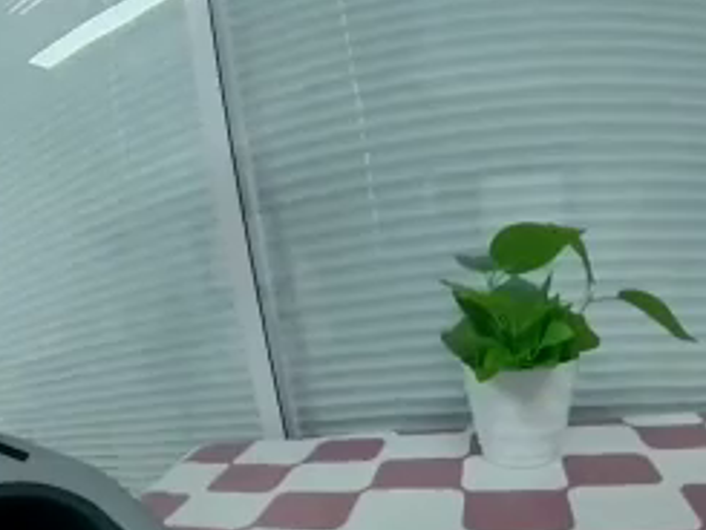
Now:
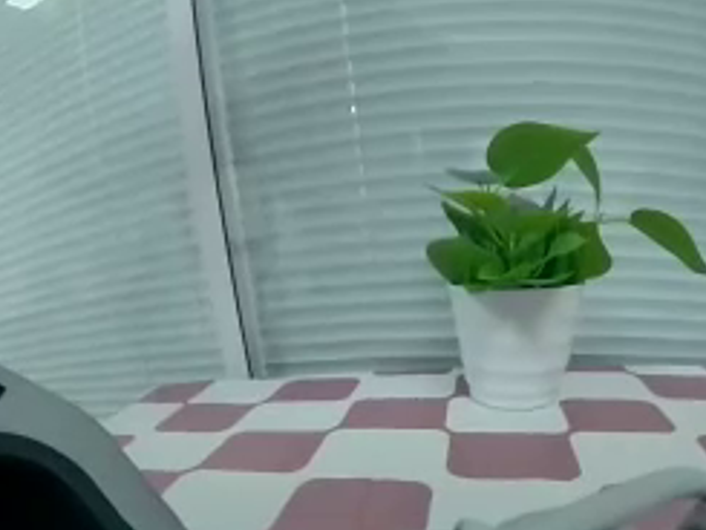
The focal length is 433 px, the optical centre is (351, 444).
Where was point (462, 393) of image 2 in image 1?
[475, 452]
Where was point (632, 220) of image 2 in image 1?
[620, 296]
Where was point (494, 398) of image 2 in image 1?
[502, 458]
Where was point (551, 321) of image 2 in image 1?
[550, 393]
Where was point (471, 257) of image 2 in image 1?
[477, 344]
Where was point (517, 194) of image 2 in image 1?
[517, 278]
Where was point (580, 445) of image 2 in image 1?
[576, 499]
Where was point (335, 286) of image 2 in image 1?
[360, 353]
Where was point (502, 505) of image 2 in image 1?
out of view
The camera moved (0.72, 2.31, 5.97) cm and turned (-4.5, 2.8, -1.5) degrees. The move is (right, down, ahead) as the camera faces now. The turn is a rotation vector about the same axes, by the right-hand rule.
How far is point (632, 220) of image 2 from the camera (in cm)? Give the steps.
Match in image 1: (620, 296)
Lens distortion: too large to triangulate
Depth by eye ≈ 28.7 cm
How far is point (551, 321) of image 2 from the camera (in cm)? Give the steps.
Match in image 1: (550, 393)
Lens distortion: too large to triangulate
Depth by eye ≈ 29.3 cm
